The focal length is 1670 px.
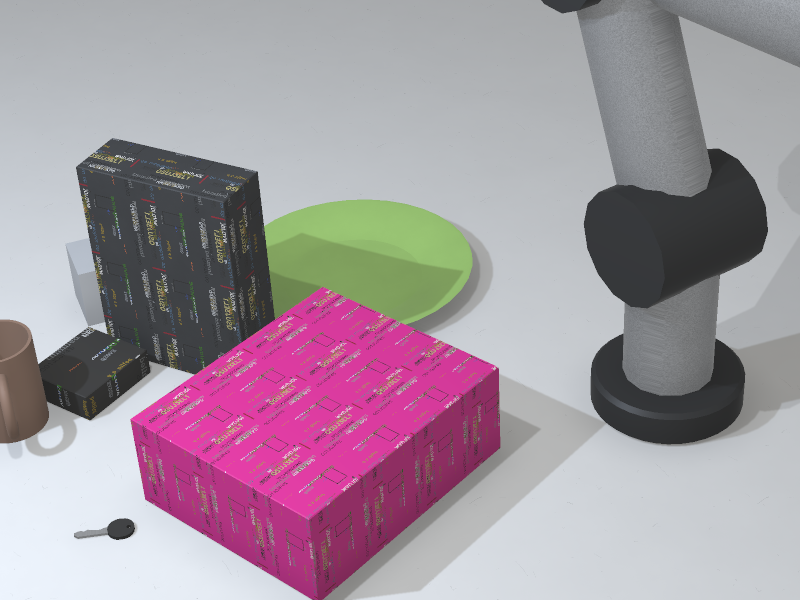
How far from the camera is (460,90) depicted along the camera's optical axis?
2044 millimetres

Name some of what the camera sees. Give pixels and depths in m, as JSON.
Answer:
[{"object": "plate", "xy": [368, 257], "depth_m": 1.747}]

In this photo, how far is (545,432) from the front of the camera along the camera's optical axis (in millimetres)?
1508

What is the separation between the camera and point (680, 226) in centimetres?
137.1

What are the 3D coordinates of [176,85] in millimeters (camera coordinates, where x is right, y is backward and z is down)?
(-280, -2093, -268)

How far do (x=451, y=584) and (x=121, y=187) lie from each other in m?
0.468

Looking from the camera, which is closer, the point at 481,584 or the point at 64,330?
the point at 481,584

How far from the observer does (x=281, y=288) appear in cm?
170.7

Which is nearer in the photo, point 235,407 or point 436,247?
point 235,407

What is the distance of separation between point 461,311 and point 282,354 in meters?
0.259

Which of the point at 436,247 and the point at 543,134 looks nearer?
the point at 436,247

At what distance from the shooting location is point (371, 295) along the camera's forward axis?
1.690 m

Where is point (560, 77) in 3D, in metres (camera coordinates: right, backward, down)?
(0.197, -2.058, -0.274)

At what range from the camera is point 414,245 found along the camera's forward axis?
175.5 centimetres

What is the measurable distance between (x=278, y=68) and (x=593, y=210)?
79.3cm

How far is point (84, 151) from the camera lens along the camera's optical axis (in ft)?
6.459

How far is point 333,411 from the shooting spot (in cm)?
140.1

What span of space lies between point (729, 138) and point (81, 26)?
0.889 metres
